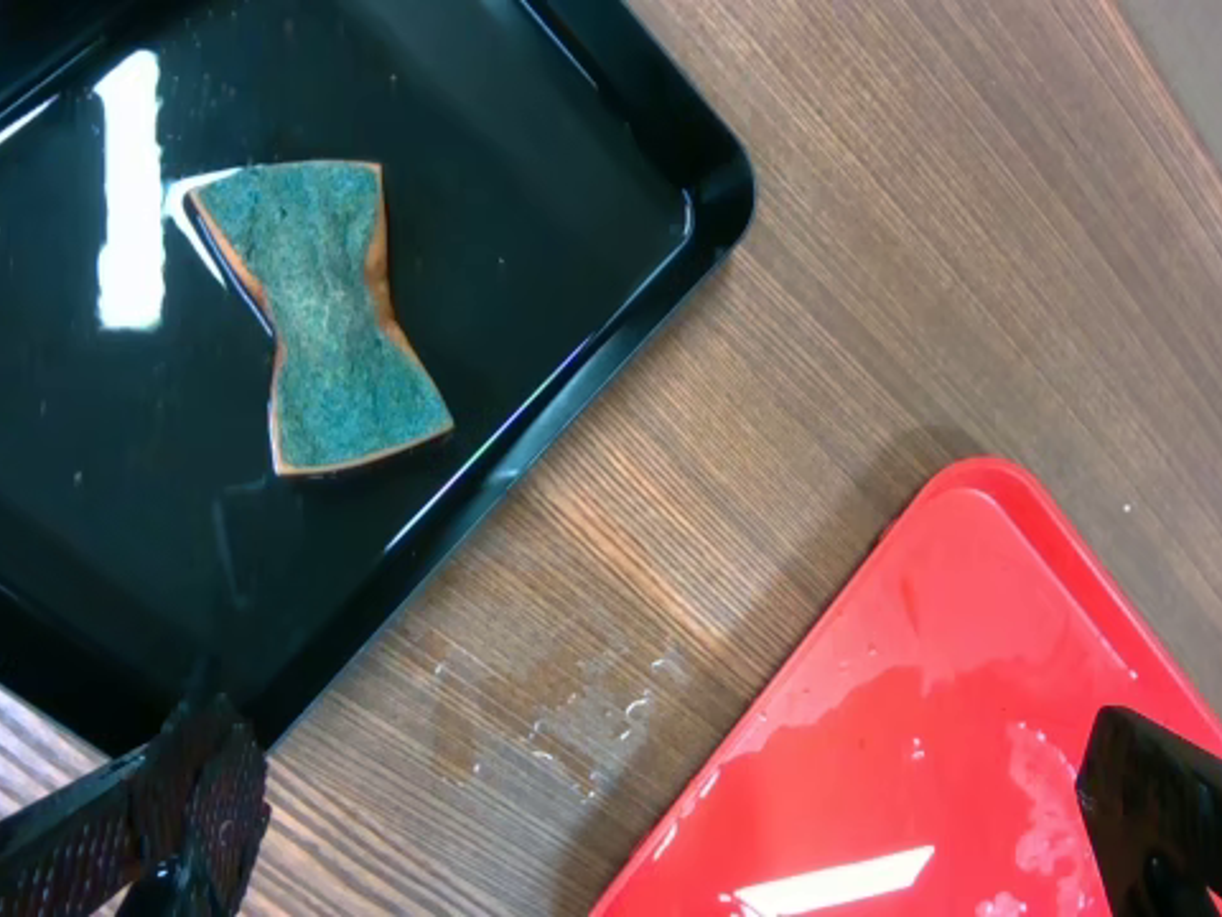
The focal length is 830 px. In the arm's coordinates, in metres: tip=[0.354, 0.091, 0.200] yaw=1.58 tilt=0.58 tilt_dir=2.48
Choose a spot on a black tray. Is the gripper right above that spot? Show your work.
Black tray: pixel (90, 543)
Going straight down, the gripper lands at: (449, 556)
Gap right in the picture ≈ -0.104 m
Gap up in the picture ≈ 0.004 m
Picture right, in the arm's axes = (cos(yaw), sin(yaw)) = (cos(1.58), sin(1.58)) = (-0.009, 1.000)
Picture up, in the arm's axes = (-sin(yaw), cos(yaw)) = (-1.000, -0.009)
Move = gap right * picture right + gap up * picture up = -0.104 * (-0.009, 1.000) + 0.004 * (-1.000, -0.009) = (-0.003, -0.104) m
New position = tip + move = (0.354, 0.091) + (-0.003, -0.104) = (0.351, -0.013) m
Length of the move = sqrt((-0.003)^2 + (-0.104)^2) = 0.104 m
Lined up (within 0.02 m)? 0.104 >= 0.02, so no
